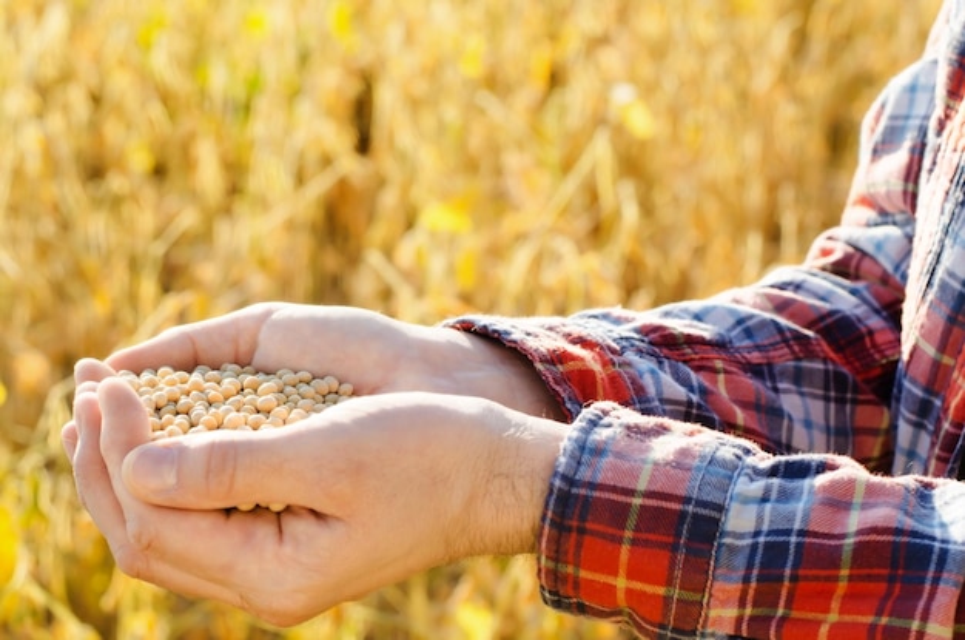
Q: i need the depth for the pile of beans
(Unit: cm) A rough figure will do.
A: ~84 centimetres
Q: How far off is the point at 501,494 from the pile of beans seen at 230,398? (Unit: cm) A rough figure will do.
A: ~15 centimetres
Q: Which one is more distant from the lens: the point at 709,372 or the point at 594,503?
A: the point at 709,372
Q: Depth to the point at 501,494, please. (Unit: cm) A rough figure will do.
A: ~75 centimetres
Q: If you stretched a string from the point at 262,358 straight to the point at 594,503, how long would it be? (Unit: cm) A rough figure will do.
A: ~21 centimetres
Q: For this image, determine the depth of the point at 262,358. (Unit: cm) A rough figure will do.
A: ~89 centimetres
